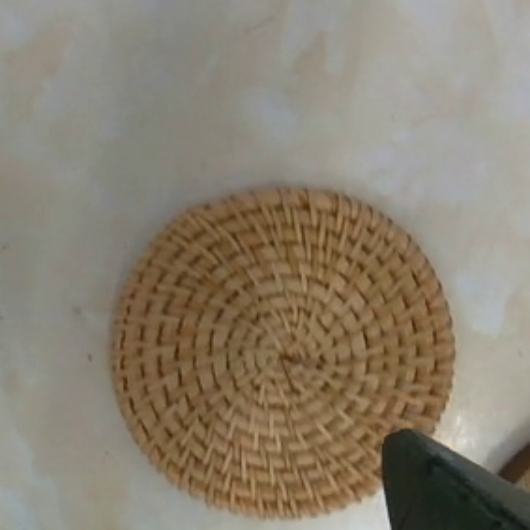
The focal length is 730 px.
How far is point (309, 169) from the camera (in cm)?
20.9
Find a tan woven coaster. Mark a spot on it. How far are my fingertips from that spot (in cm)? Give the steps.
Where the fingertips would meet: at (171, 449), depth ~ 14.9 cm
Tan woven coaster: at (283, 330), depth ~ 21.0 cm
Forward = object depth - fingertip depth = 21.0 - 14.9 = 6.1 cm
Right of the fingertips ~ 3.2 cm
Down from the fingertips ~ -2.6 cm
Distance = sqrt(forward**2 + right**2 + down**2) = sqrt(6.1**2 + 3.2**2 + (-2.6)**2) = 7.4 cm
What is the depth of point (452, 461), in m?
0.121
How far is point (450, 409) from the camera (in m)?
0.219
